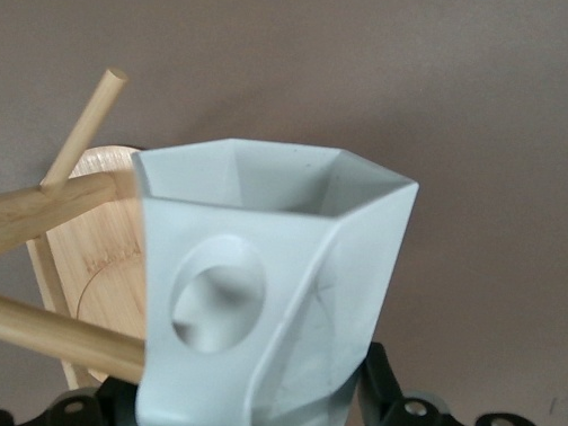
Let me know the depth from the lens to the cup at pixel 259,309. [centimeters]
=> It's 10.3 cm away.
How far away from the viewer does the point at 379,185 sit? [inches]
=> It's roughly 5.9 in from the lens.
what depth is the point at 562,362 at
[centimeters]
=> Its depth is about 45.0 cm.
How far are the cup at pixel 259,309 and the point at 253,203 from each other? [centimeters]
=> ~9.1 cm
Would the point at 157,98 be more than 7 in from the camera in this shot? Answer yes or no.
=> Yes.
